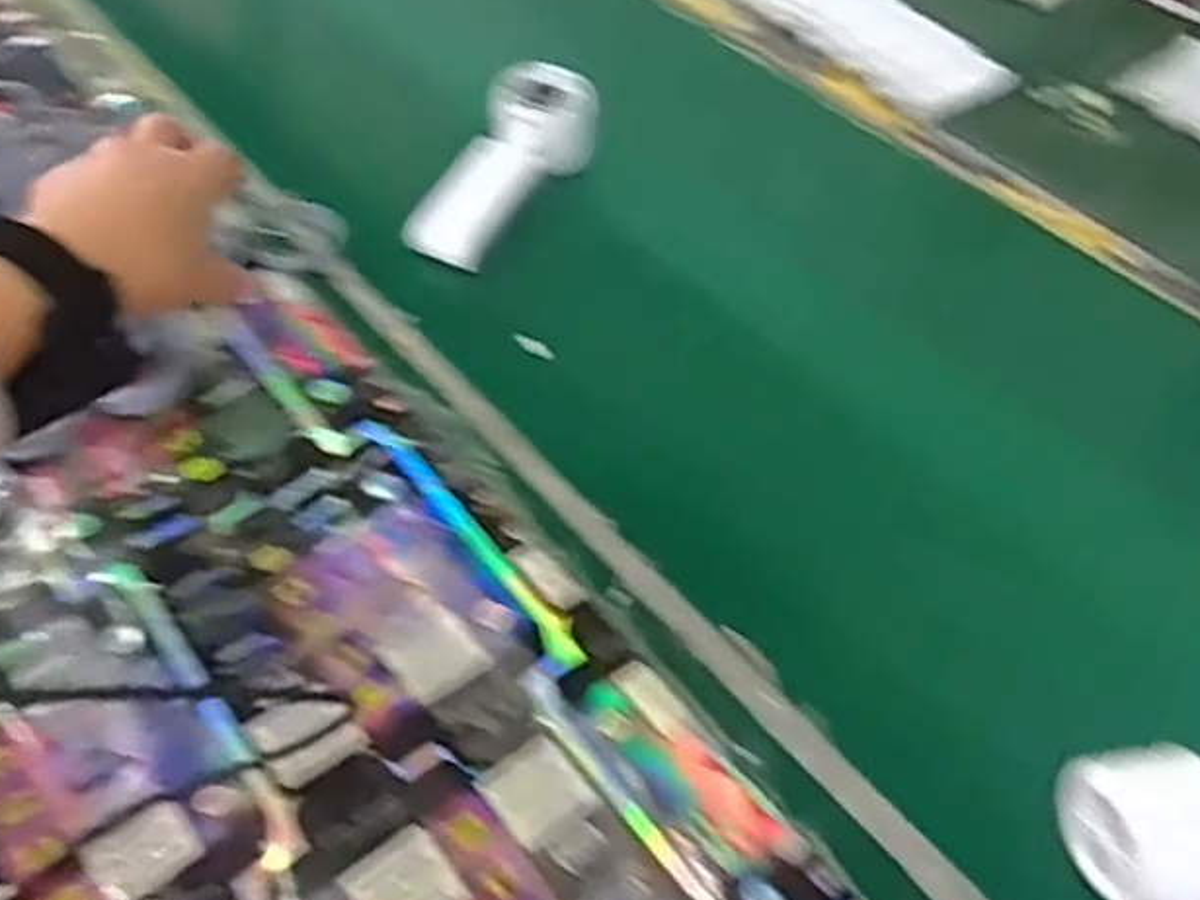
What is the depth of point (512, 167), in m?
0.698
